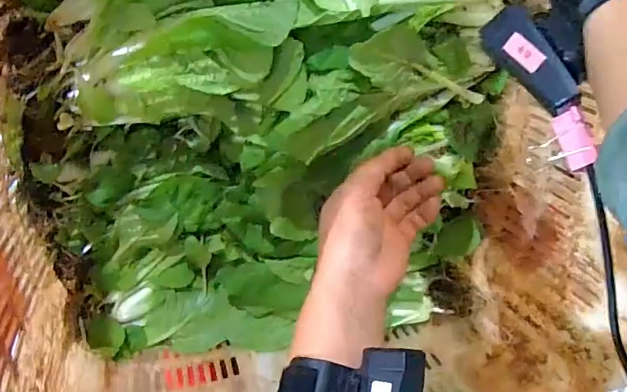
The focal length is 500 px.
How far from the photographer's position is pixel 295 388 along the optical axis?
28.6 centimetres

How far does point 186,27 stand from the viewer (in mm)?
324

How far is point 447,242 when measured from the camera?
0.50 m

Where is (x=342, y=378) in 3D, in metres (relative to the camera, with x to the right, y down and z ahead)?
(0.015, 0.107, 0.280)

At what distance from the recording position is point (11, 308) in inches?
12.63

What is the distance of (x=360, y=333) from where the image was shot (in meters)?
0.30

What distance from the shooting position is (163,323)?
47.1 centimetres

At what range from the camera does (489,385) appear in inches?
16.01

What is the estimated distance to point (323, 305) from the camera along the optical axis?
0.31 metres

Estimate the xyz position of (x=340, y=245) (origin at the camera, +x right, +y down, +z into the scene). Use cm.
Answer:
(1.7, 3.2, 31.9)

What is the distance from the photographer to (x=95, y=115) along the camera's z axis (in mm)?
377

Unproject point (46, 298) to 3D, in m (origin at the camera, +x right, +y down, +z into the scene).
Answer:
(-0.244, 0.075, 0.396)
